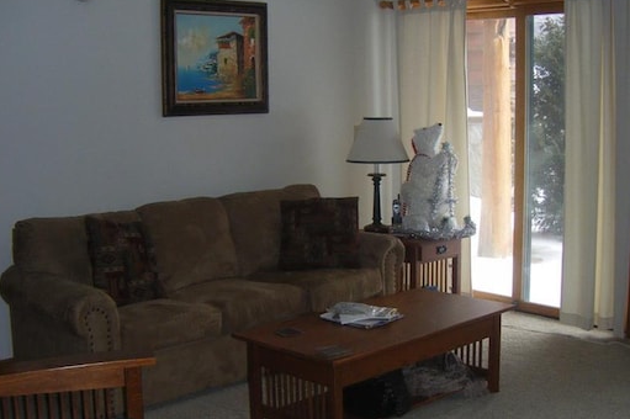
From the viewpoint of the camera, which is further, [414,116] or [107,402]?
[414,116]

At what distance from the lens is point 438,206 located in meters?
5.57

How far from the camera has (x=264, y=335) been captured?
378 centimetres

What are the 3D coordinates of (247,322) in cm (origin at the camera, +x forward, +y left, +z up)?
(447, 35, -58)

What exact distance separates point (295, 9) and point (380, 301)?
2363 mm

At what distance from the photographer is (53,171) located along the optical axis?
15.6 feet

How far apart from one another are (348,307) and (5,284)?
172cm

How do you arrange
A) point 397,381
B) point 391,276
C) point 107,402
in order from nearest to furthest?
point 107,402, point 397,381, point 391,276

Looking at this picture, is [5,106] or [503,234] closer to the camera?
[5,106]

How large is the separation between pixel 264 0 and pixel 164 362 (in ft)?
8.49

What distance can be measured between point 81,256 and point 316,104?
2.20 meters

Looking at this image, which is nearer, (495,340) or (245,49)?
(495,340)

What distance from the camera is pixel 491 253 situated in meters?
6.07

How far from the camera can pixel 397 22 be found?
625 centimetres

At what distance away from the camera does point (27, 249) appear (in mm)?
4353

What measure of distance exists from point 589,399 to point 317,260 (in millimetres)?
1736

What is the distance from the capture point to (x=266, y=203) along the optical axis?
535cm

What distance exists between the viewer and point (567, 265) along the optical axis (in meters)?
5.41

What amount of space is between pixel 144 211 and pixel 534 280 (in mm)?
2656

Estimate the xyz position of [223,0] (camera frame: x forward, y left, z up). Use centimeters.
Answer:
(541, 56, 128)

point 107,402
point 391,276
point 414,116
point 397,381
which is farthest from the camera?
point 414,116

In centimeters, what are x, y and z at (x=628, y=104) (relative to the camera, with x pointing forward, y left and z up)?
(502, -180, 61)

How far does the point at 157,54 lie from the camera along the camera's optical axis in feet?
16.9
